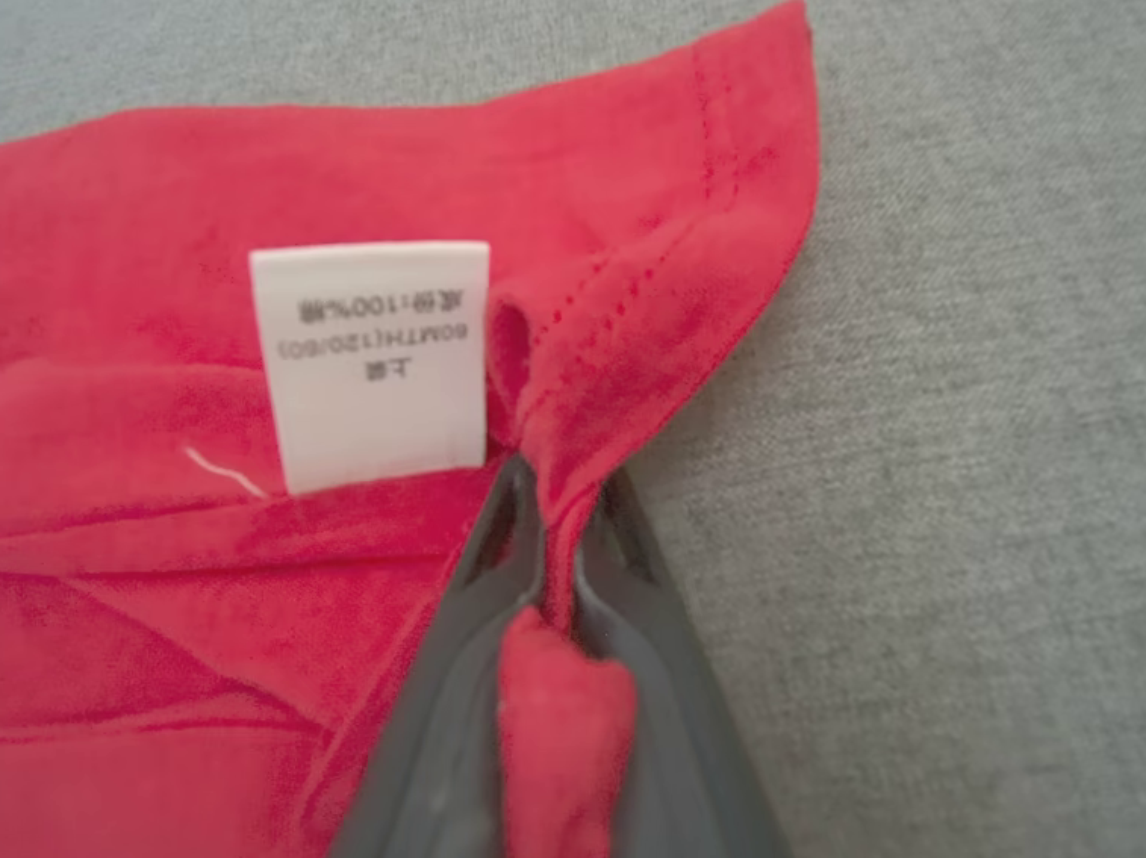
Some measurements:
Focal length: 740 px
Is the width of the white care label at [367, 307] above 10 mm? Yes or no? Answer: Yes.
Camera-to-red cloth garment at [11, 659] range in mm? Digits only. Answer: 106
